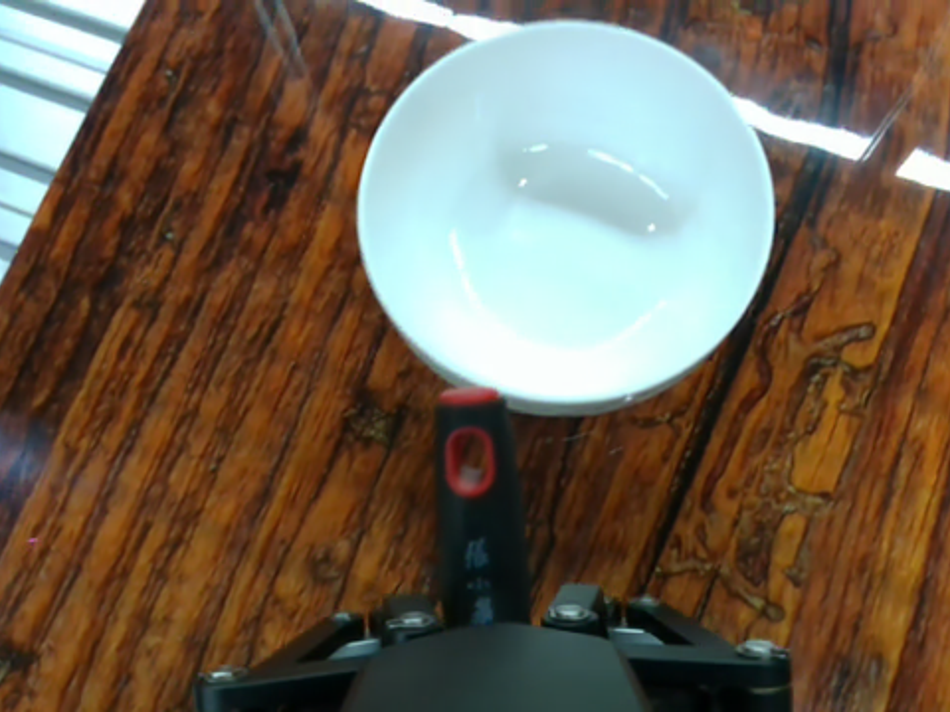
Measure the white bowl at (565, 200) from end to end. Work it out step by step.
Physical size ~ 15.3 cm
Edges: (399, 327), (731, 105)
Size in pixels = sqrt((731 - 399)**2 + (327 - 105)**2) = 399 px
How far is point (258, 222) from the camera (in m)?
0.412
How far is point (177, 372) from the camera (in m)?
0.394
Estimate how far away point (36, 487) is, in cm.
38.2
